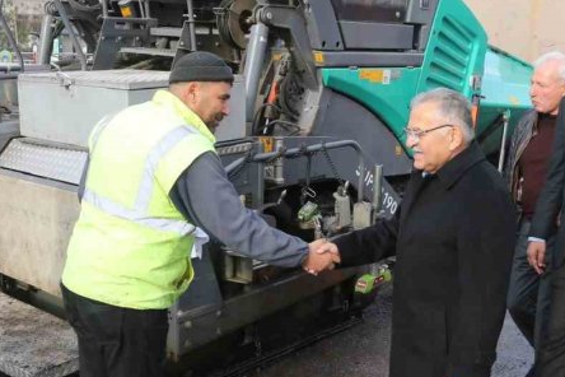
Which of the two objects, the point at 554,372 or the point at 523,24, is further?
the point at 523,24

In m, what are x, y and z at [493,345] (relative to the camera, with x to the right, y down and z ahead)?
(0.67, 0.50, 2.56)

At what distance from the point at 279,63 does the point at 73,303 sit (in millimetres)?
2161

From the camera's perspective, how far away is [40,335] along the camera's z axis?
361 cm

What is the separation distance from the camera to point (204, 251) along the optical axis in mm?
3705

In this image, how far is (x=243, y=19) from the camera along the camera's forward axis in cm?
487

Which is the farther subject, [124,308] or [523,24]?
[523,24]

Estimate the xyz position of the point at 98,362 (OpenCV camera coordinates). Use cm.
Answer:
(-66, 62, 286)

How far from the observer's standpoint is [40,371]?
3259mm

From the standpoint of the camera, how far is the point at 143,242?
2.75m

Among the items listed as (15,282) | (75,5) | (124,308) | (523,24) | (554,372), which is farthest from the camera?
(523,24)

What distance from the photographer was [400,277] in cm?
268

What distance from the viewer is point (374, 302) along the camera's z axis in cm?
560

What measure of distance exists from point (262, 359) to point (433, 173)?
213cm

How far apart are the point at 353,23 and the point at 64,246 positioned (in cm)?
222

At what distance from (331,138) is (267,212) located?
62cm

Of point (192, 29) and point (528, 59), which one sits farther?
point (528, 59)

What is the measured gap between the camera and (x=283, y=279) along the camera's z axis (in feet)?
13.7

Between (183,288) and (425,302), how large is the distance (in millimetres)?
932

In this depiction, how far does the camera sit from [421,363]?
2635 millimetres

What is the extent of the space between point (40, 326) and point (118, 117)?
136 centimetres

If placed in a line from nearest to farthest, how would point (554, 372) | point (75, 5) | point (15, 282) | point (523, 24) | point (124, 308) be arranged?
point (124, 308) → point (554, 372) → point (15, 282) → point (75, 5) → point (523, 24)

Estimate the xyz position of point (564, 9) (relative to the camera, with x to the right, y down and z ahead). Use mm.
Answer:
(3616, -2290, 10578)
